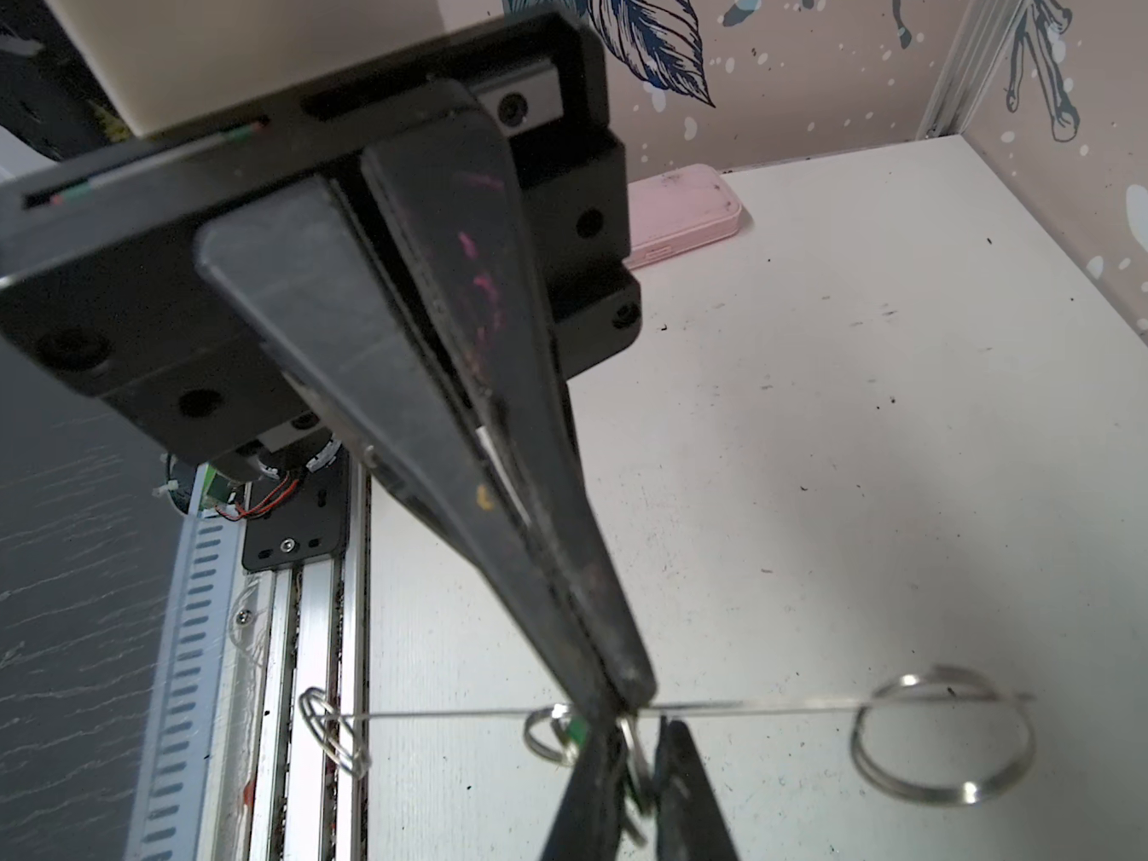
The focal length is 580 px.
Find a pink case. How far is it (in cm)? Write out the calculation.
Position in the image: (676, 213)
Opposite edges: (663, 173), (690, 251)
Apparent size = sqrt((690 - 663)^2 + (251 - 173)^2) = 83 px
Physical size: about 9.1 cm
Distance from the camera = focal length * physical size / apparent size = 580 * 9.1 / 83 = 63.6 cm
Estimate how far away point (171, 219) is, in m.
0.078
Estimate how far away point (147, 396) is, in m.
0.097
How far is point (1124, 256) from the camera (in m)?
0.580
